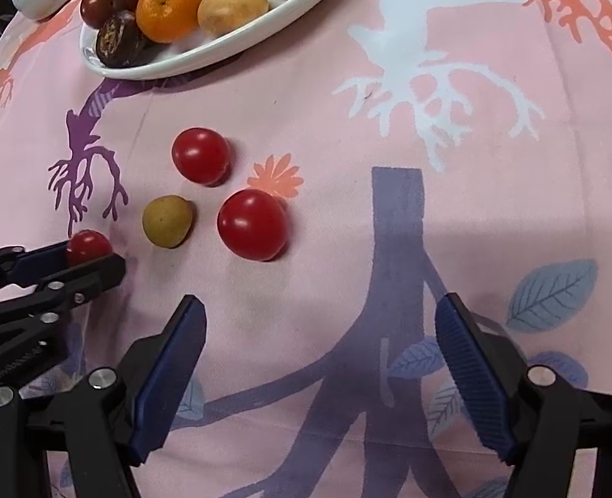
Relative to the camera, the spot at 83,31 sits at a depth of 25.0 cm.
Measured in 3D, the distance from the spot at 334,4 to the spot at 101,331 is 25.0 cm.
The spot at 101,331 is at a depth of 20.0 cm.
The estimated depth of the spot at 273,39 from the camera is 21.8 cm.
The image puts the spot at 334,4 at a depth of 21.2 cm.
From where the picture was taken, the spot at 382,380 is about 15.2 cm away.
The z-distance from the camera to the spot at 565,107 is 14.9 cm.
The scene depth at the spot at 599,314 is 12.5 cm.
